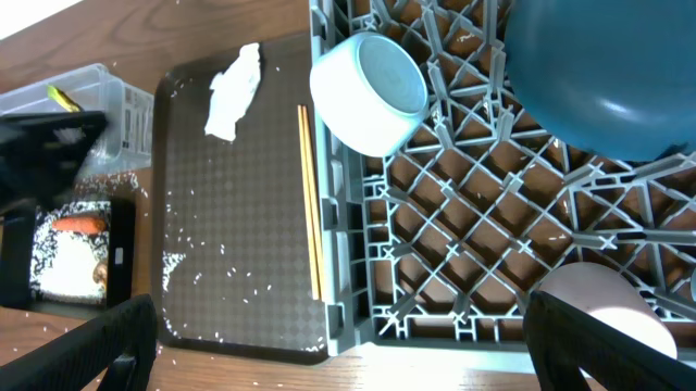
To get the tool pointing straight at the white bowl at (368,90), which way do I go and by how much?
0.7 in right and 1.1 in up.

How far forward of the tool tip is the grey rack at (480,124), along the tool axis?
Approximately 11.4 in.

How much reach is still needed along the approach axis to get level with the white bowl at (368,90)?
Approximately 9.0 in.

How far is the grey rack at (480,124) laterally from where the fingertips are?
5.4 in right.

